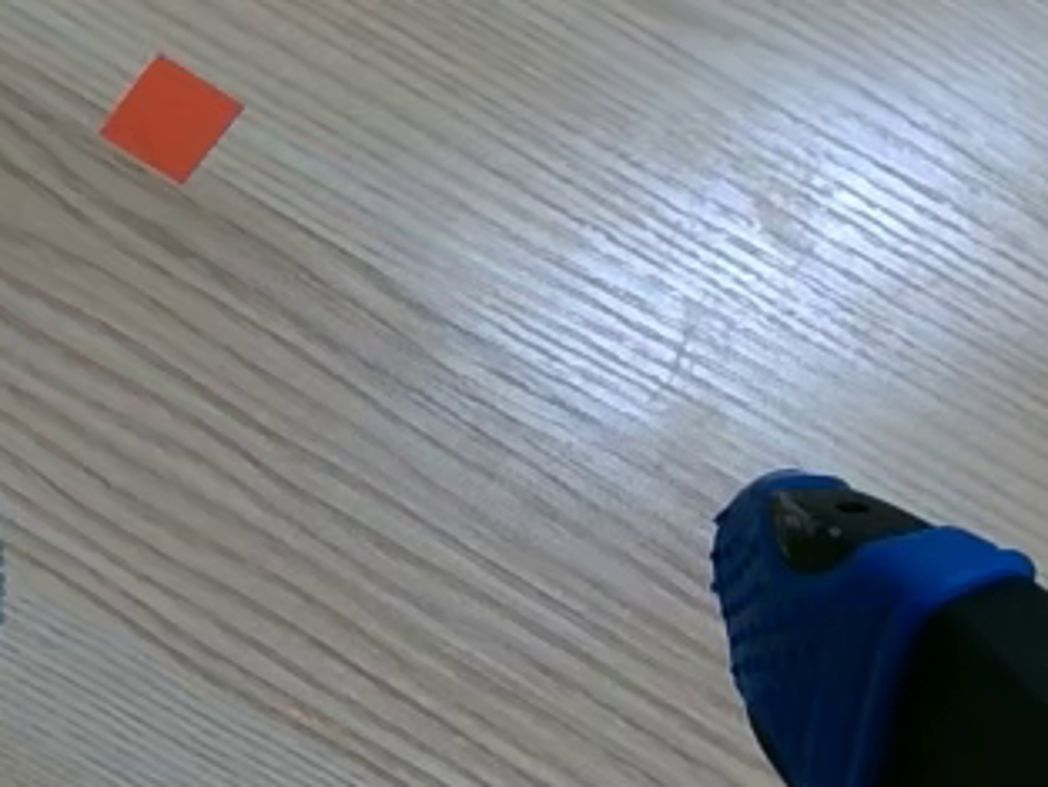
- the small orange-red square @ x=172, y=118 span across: 2 centimeters
